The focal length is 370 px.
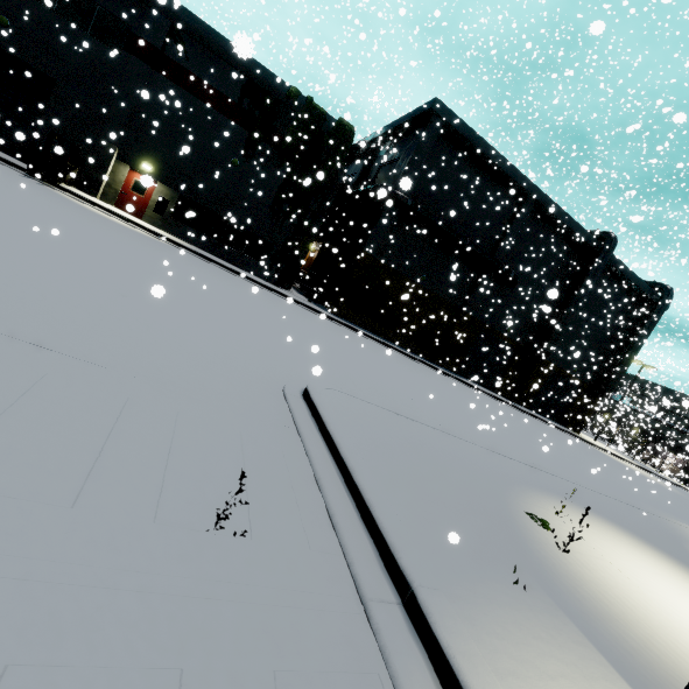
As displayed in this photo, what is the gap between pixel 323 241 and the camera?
35.8 meters

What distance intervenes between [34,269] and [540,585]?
30.7 feet

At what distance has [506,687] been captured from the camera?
2805 millimetres

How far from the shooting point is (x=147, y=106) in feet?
66.0

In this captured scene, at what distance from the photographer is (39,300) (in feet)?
18.7

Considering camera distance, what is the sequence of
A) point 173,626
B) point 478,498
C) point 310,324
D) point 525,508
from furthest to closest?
point 310,324 > point 525,508 > point 478,498 > point 173,626

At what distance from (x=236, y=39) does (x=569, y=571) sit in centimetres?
722

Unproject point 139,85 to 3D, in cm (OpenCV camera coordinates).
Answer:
(-1077, -1360, 1957)

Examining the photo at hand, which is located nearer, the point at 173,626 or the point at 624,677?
the point at 173,626

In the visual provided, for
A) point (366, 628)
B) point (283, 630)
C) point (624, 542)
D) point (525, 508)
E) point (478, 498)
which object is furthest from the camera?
point (624, 542)

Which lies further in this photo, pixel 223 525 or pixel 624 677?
pixel 624 677

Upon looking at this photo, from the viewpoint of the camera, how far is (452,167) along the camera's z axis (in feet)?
87.6

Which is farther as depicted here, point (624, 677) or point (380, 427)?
point (380, 427)

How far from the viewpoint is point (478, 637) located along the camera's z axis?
3.16 m

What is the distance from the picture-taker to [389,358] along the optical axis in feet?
69.6

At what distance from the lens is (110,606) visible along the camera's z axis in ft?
7.40

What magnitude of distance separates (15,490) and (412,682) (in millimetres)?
3126

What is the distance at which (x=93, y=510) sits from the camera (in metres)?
2.82

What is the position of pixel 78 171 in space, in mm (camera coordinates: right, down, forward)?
(-14269, -9276, 20069)

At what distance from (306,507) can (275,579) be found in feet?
3.66

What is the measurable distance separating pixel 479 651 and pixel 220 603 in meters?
2.10

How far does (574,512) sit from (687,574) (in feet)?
9.27

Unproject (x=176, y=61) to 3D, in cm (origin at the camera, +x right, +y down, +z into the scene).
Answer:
(-898, -1516, 1990)
